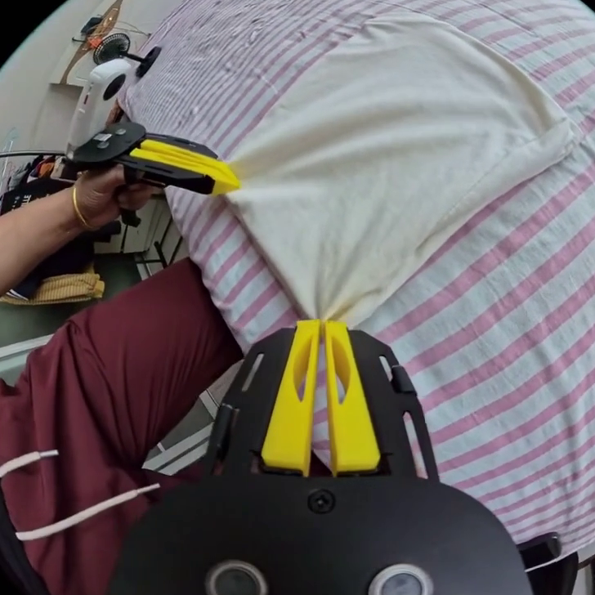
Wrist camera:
(1) what depth is the point at 489,226 at
[a] 6 inches [b] 3 inches
Solution: [a]
(2) How much distance lies between the point at 487,206 and the point at 299,169, point to point?
[a] 16 inches [b] 1 inch [c] 3 inches [d] 7 inches
Solution: [d]
(3) the point at 299,169 vs the point at 254,272, which is further away
[a] the point at 254,272 [b] the point at 299,169
Solution: [a]
(4) What distance separates the point at 489,226 from the point at 135,361?
[a] 10 inches [b] 16 inches [c] 26 inches [d] 6 inches
Solution: [b]
(5) Quick check: how far is the point at 345,199 from the point at 435,424?
[a] 16 inches [b] 9 inches
Solution: [b]
(6) How far from the camera would you say the point at 135,361 is?
[a] 10 inches [b] 19 inches [c] 5 inches [d] 3 inches
Solution: [a]
(7) How do the point at 487,206 and the point at 435,424 compare, which is closer to the camera?
[a] the point at 435,424 [b] the point at 487,206
Solution: [b]
(8) Could you estimate how far the point at 345,199 is from the camera?
[a] 4 inches [b] 8 inches [c] 2 inches [d] 1 inch
Solution: [b]
